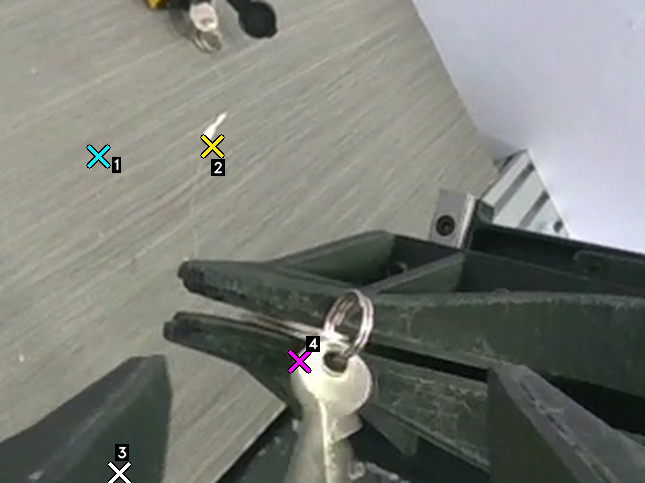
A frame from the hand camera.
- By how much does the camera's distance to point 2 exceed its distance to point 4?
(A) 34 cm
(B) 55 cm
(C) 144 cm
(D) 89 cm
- (A) 34 cm
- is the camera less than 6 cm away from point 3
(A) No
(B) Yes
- (A) No
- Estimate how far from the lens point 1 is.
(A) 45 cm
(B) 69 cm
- (A) 45 cm
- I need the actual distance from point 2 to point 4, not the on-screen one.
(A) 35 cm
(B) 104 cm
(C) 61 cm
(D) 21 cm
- (A) 35 cm
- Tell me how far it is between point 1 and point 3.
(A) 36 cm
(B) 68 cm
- (A) 36 cm
